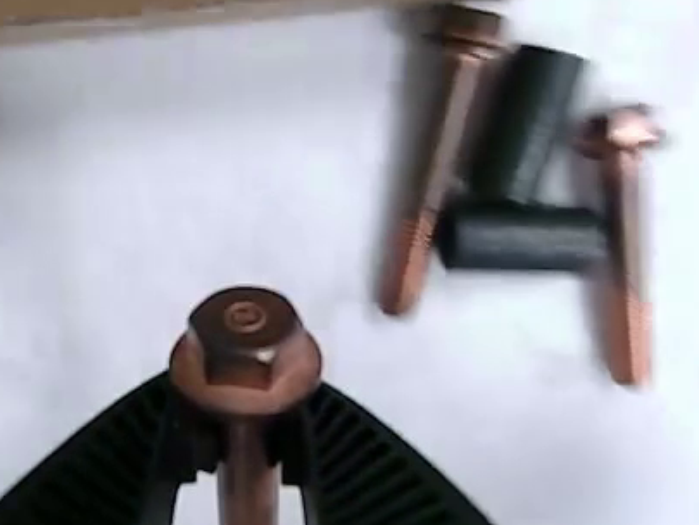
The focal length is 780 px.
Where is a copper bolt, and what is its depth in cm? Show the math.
Pixel: (470, 33)
Edge pixels: (405, 311), (479, 11)
Size in the image = √((479 − 405)² + (311 − 11)²) = 309 px
Actual size ≈ 7.1 cm
Depth = focal length × actual size / size in the image = 780 × 7.1 / 309 = 17.9 cm
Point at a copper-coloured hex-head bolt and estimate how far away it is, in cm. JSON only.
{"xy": [615, 140], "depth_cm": 17.7}
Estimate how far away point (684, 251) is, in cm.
20.0
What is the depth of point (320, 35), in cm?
18.2
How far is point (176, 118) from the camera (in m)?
0.186
